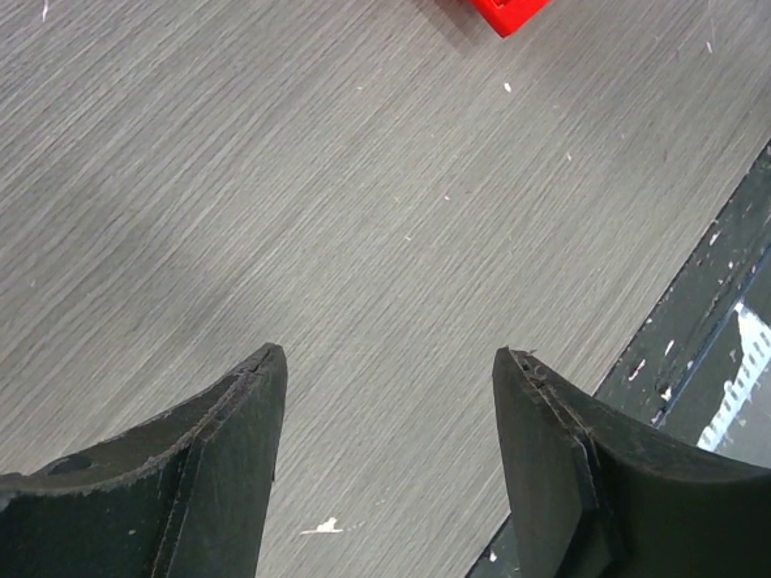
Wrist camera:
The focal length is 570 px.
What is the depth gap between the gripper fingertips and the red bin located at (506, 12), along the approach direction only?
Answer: 8.7 in
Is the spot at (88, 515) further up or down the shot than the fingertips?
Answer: down
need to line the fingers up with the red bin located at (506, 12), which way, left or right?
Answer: right
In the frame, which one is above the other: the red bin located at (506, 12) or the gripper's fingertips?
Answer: the red bin located at (506, 12)
